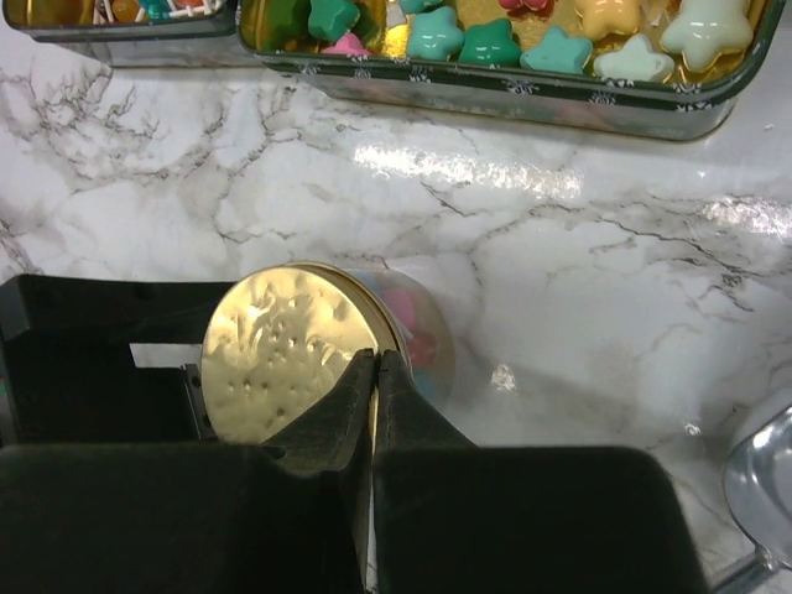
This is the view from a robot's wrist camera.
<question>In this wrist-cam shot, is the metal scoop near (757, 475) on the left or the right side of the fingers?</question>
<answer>right</answer>
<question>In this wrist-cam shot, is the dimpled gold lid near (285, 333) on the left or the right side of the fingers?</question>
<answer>left</answer>
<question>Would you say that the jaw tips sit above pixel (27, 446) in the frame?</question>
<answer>yes</answer>
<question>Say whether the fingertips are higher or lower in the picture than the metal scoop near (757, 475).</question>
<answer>higher</answer>
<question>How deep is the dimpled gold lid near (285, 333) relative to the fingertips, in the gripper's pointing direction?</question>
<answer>~17 millimeters</answer>
